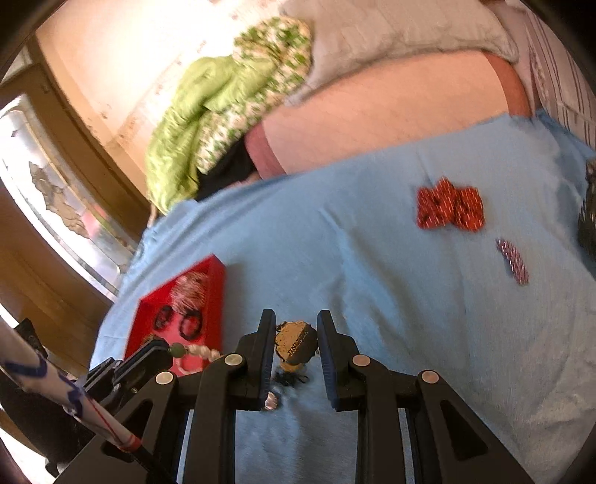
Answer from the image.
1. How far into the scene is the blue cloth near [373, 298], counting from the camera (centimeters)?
~22.9 centimeters
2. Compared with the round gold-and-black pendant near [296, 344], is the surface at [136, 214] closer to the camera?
no
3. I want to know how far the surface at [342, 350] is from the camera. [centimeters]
~8.5 centimeters
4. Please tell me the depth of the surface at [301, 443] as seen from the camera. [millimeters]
~154 millimeters
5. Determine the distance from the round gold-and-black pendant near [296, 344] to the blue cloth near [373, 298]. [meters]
~0.146 meters
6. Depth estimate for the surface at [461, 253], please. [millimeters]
~202 millimeters
